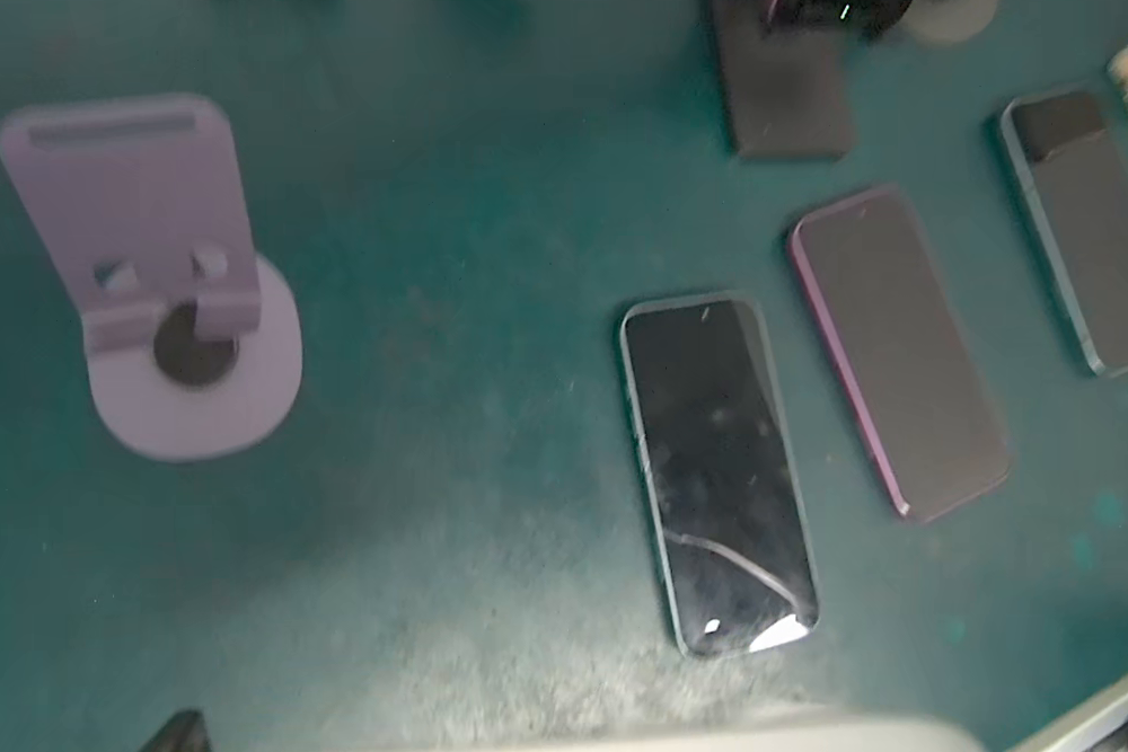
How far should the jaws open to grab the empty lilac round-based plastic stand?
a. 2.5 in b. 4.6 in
a. 2.5 in
